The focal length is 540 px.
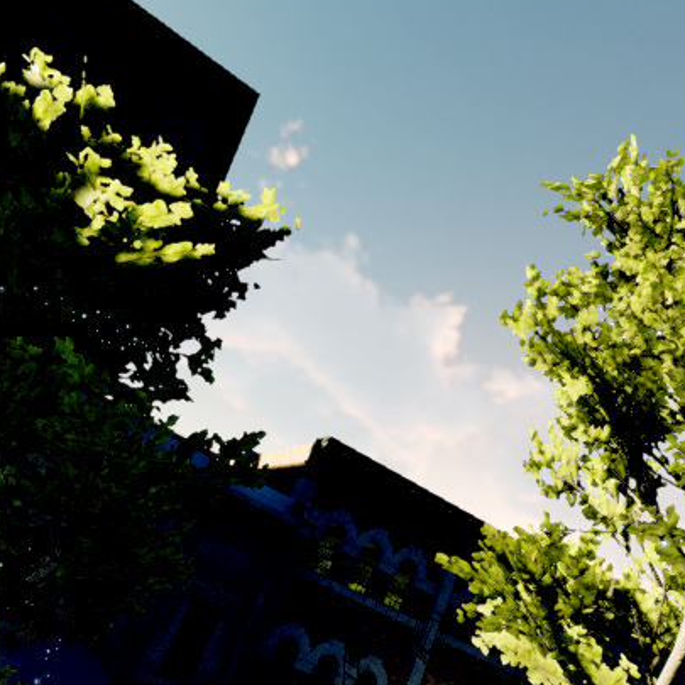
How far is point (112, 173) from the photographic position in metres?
5.71

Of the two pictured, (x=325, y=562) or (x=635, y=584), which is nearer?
(x=635, y=584)

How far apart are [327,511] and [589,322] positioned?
621 cm

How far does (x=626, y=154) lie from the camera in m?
11.2

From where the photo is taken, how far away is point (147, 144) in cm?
992

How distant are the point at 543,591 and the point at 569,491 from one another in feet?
17.9

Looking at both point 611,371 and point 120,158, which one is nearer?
point 120,158

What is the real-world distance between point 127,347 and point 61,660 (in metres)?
4.42

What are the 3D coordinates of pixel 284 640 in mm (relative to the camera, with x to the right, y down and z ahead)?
(-1184, 6136, 10279)

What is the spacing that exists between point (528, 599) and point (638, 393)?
3.72 meters

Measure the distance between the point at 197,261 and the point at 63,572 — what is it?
12.5ft

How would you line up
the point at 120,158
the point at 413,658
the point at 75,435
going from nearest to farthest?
the point at 75,435
the point at 120,158
the point at 413,658

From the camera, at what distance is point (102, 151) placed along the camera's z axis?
218 inches

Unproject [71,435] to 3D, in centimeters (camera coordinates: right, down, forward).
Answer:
(-225, 79, 432)

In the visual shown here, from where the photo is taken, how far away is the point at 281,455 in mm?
13920

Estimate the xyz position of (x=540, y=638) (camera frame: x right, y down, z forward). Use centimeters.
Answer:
(277, 418, 719)

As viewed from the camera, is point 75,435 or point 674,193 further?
point 674,193

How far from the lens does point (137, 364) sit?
7.52 m

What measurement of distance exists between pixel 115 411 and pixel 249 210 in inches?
126

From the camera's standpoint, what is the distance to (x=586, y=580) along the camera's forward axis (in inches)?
315

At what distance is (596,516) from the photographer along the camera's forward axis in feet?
38.7

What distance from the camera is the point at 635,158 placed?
1092 centimetres

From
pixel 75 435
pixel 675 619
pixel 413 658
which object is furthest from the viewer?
pixel 413 658
